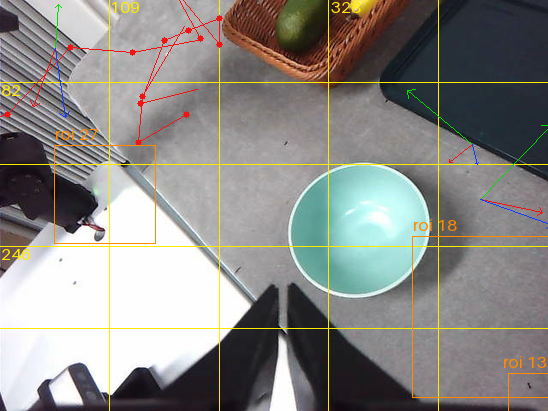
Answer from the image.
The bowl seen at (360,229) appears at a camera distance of 377 millimeters.
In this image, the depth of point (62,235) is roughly 558 millimeters.
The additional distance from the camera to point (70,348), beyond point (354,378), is 402 millimeters.
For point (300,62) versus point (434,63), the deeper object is point (300,62).
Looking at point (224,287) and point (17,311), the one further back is point (17,311).
